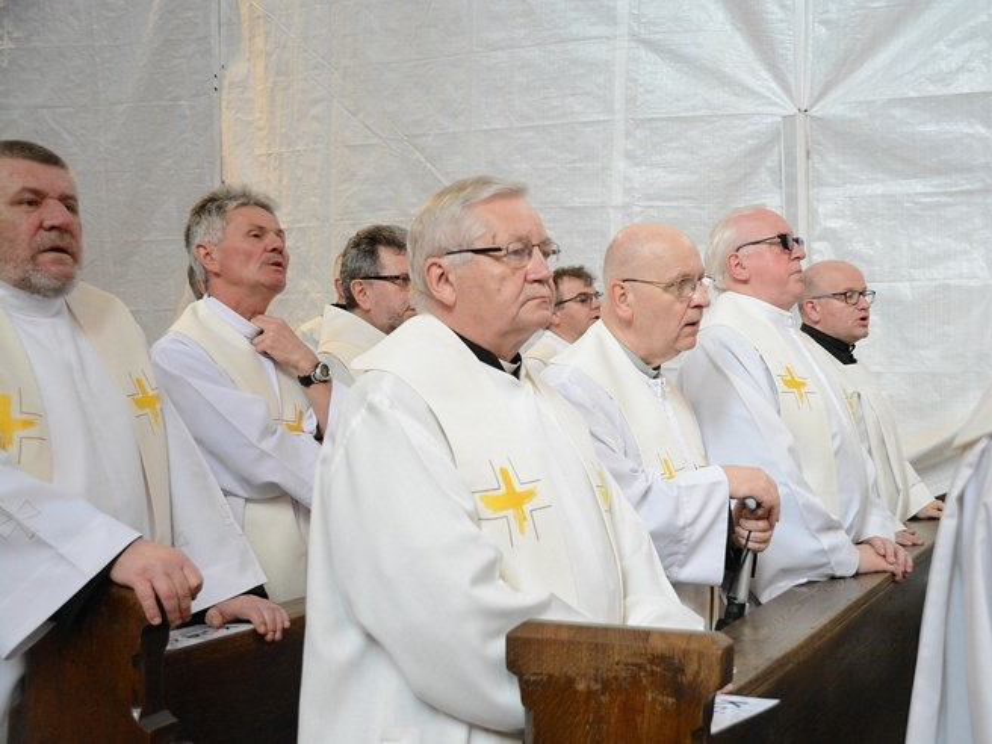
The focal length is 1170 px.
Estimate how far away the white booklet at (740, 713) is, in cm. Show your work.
Edge pixels: (709, 732), (780, 700)
Real size ≈ 15.1 cm
Apparent size = √((780 - 709)² + (732 - 700)²) = 78 px
Depth = focal length · real size / apparent size = 1170 · 15.1 / 78 = 226.5 cm
